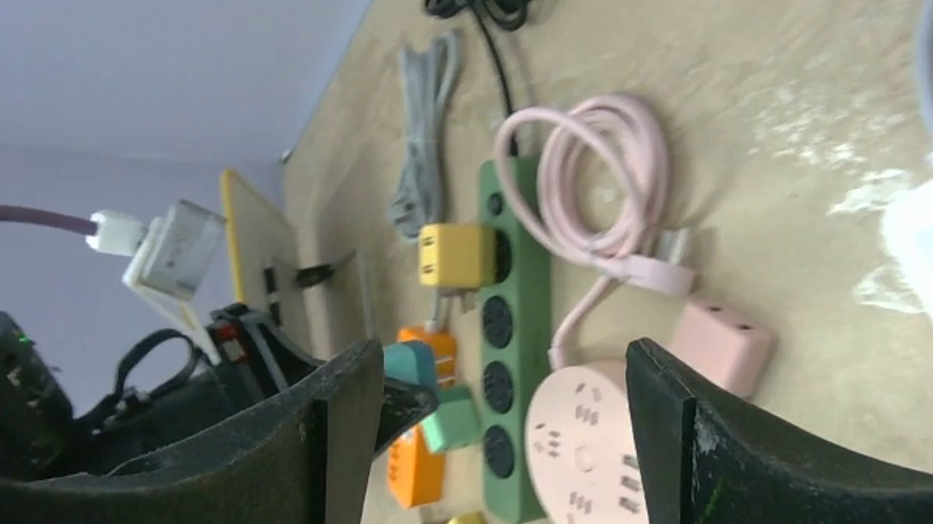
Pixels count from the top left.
If the pink charger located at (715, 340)'s image x-coordinate (increasing rightward) were mistakenly reported using the green power strip's, would the value be too small or too large? Format: JSON
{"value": "too small"}
Which direction, right or left as seen in the image, should the pink charger be nudged to get it farther from the green power strip? Format: JSON
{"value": "right"}
